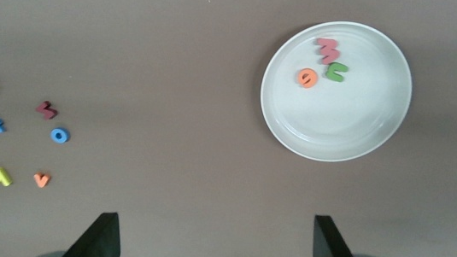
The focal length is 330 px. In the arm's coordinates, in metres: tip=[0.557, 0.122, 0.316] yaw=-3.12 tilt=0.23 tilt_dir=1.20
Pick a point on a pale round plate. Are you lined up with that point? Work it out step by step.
Pale round plate: at (333, 121)
Going straight down, the gripper lands at: (250, 72)
Offset right in the image ≈ 0.118 m
Offset up in the image ≈ -0.072 m
Image right, in the arm's axes = (cos(yaw), sin(yaw)) = (cos(-3.12), sin(-3.12)) = (-1.000, -0.022)
Image up, in the arm's axes = (-sin(yaw), cos(yaw)) = (0.022, -1.000)
Move = offset right * image right + offset up * image up = 0.118 * (-1.000, -0.022) + (-0.072) * (0.022, -1.000) = (-0.120, 0.069) m
Goal = tip + move = (0.557, 0.122) + (-0.120, 0.069) = (0.437, 0.191) m
Distance to move = sqrt((-0.120)^2 + 0.069^2) = 0.138 m
Lined up (within 0.02 m)? 0.138 >= 0.02, so no
